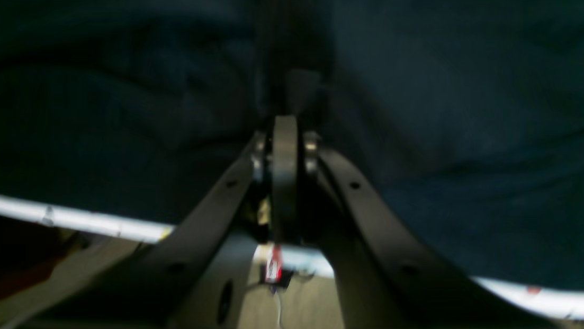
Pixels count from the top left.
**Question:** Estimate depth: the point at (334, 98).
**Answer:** 18.1 cm

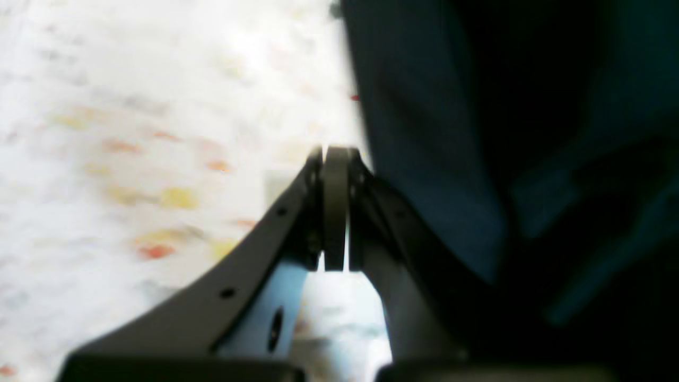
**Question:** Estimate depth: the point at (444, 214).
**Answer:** 14.9 cm

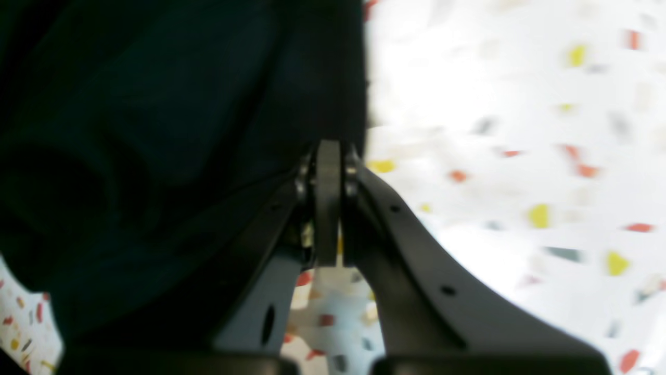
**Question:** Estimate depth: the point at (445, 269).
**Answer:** 6.2 cm

